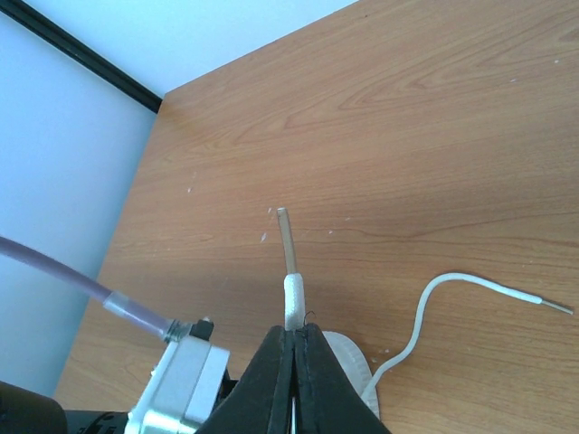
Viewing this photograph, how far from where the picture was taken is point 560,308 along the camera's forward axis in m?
0.255

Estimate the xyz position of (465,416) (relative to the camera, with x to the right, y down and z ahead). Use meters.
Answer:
(0.134, 0.153, 0.267)

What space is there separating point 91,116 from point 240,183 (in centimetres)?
44.6

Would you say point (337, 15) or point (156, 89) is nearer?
point (337, 15)

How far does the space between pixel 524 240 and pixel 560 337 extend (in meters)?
0.077

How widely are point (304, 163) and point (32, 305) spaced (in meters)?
0.580

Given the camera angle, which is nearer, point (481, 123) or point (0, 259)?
point (481, 123)

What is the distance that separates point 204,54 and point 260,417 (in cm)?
77.1

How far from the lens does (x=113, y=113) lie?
0.796m

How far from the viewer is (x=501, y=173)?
1.045 feet

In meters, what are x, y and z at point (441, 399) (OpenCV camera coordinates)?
(0.121, 0.146, 0.280)

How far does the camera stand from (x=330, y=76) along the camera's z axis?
0.511 meters

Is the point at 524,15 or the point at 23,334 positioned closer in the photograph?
the point at 524,15

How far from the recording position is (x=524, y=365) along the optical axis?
0.258 m

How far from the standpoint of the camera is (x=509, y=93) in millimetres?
342

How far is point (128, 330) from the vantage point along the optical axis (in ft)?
1.862

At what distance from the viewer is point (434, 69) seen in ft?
1.332
